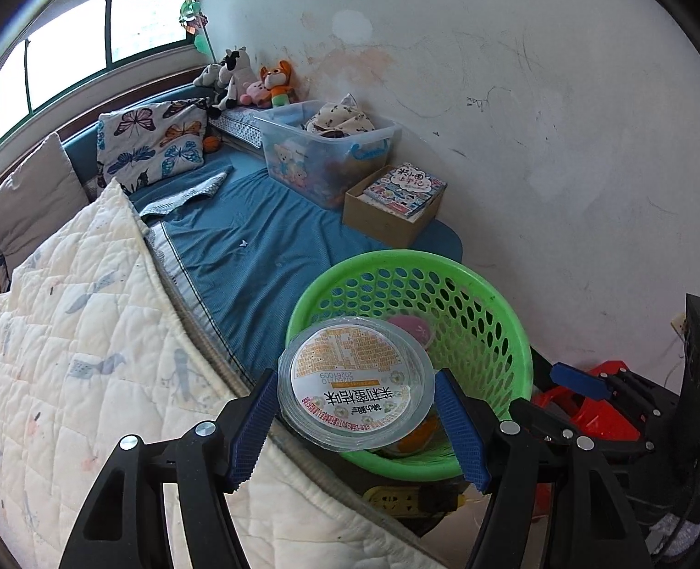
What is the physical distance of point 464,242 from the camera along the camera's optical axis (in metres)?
0.873

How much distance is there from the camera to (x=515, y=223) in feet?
2.313

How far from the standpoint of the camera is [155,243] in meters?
0.719

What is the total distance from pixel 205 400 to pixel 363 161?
759mm

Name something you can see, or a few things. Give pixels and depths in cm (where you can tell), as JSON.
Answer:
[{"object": "clear plastic tub", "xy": [356, 384]}, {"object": "green basket", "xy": [489, 320], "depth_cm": 33.2}]

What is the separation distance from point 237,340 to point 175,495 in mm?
450

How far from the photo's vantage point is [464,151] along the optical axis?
0.708 metres

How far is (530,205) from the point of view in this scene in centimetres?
64.2

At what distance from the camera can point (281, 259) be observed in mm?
706

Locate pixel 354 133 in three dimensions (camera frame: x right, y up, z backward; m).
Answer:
(0.011, 0.445, -0.748)

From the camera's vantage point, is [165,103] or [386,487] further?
[165,103]

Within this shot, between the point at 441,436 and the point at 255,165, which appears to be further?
the point at 255,165

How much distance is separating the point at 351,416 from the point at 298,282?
569mm

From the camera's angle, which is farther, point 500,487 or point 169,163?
point 169,163

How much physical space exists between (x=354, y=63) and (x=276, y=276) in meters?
0.785

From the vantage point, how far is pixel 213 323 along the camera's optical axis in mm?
581

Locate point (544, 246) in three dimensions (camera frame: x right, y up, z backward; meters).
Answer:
(0.554, 0.117, -0.664)

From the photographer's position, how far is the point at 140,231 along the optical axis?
0.289m
